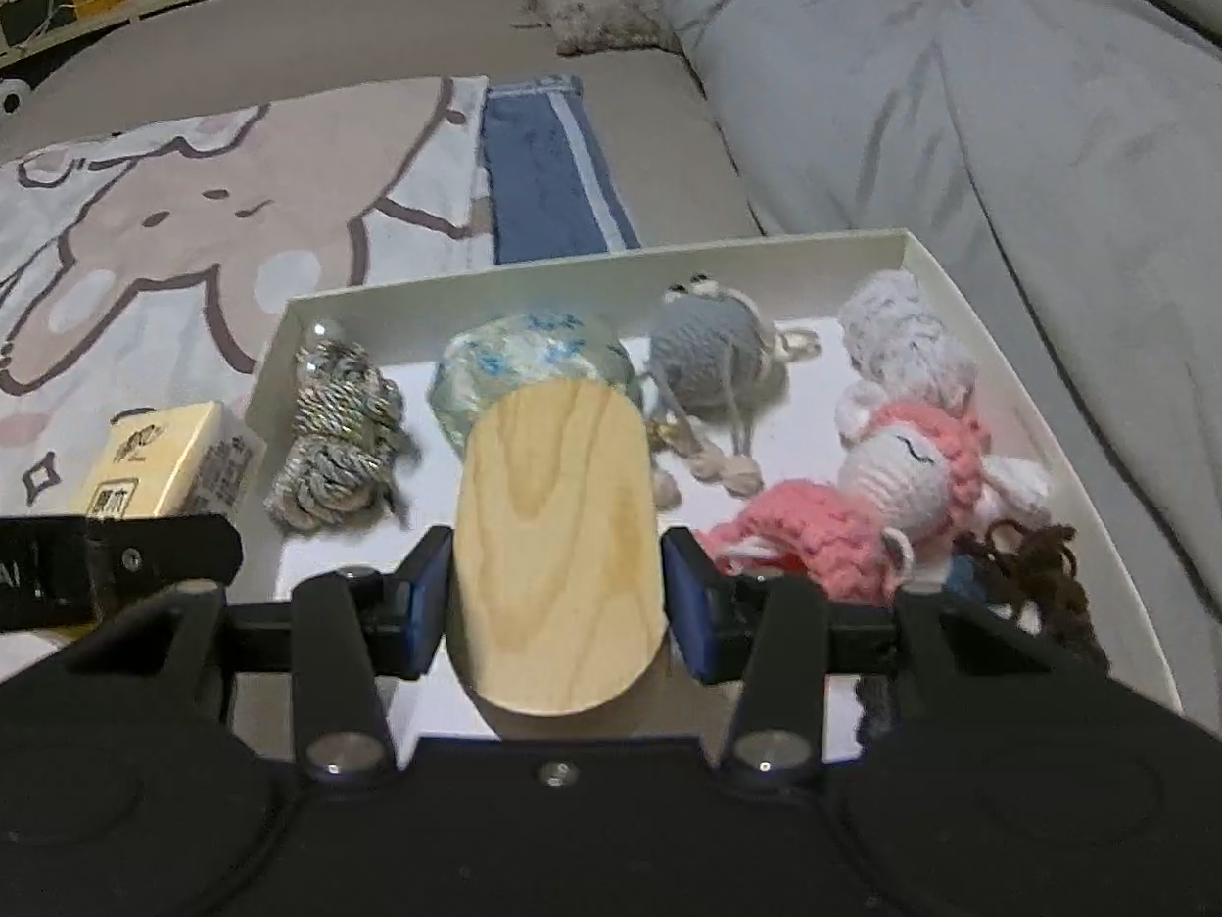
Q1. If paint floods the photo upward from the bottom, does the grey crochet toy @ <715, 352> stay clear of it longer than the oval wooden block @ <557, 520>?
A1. Yes

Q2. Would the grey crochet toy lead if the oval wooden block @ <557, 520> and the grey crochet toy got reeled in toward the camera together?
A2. No

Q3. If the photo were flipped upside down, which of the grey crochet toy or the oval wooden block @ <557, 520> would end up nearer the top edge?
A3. The oval wooden block

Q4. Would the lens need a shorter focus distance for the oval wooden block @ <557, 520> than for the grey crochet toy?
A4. Yes

